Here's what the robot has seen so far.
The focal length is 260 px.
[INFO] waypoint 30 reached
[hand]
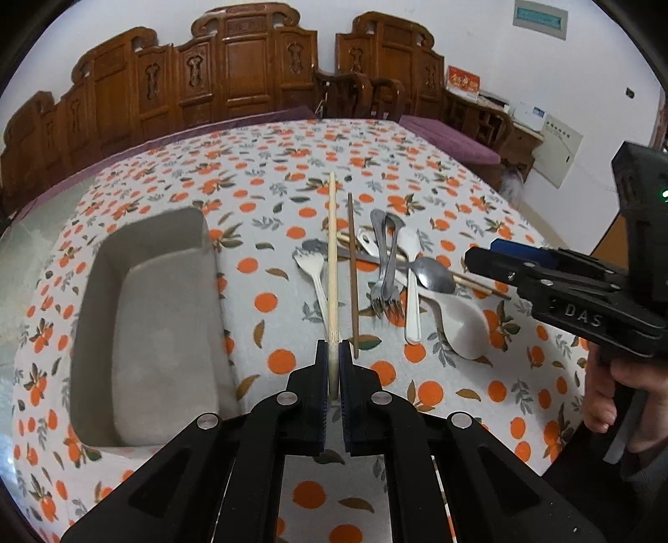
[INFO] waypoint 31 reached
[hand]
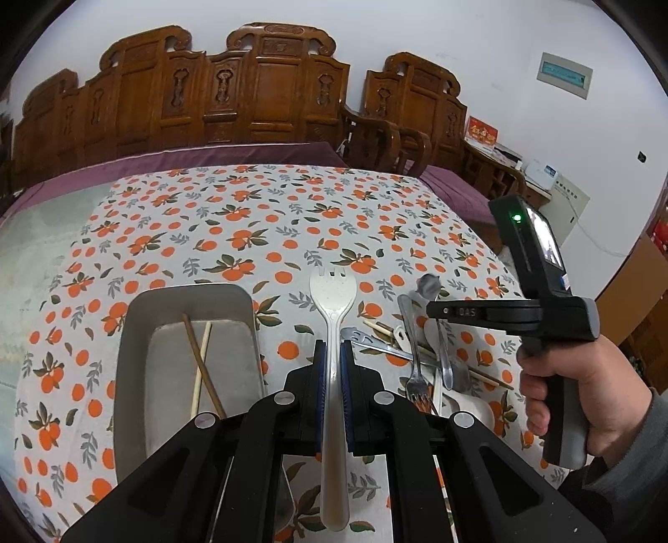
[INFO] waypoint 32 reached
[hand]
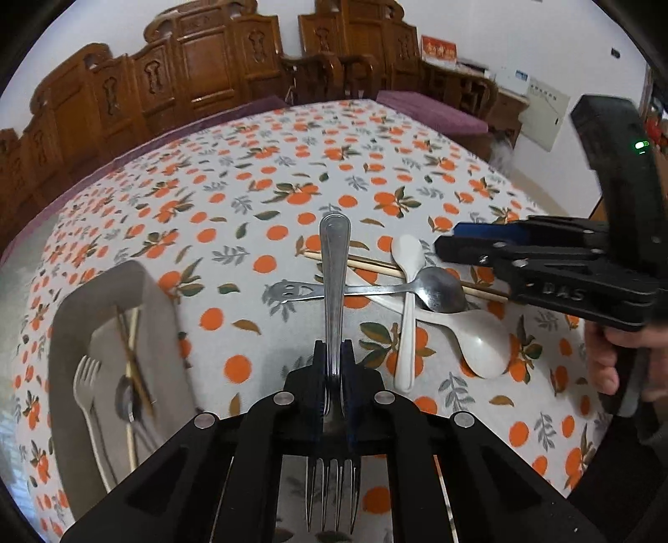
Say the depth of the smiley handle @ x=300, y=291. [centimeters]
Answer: 20.7
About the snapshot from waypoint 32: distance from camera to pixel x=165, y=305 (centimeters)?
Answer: 17.3
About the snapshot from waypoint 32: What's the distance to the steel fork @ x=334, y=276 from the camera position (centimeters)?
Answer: 15.1
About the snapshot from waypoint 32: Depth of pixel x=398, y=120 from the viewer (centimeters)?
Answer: 46.5
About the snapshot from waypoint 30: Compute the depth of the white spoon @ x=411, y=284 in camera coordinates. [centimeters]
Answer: 23.4
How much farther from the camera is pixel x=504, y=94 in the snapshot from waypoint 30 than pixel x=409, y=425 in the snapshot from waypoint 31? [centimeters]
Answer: 108.2
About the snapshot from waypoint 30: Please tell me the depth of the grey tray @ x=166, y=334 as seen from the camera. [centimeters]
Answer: 18.5
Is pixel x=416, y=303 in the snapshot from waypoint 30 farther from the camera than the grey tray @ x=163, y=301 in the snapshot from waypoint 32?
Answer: yes
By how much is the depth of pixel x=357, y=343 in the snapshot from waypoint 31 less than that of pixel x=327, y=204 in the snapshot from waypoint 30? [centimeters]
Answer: 4.8
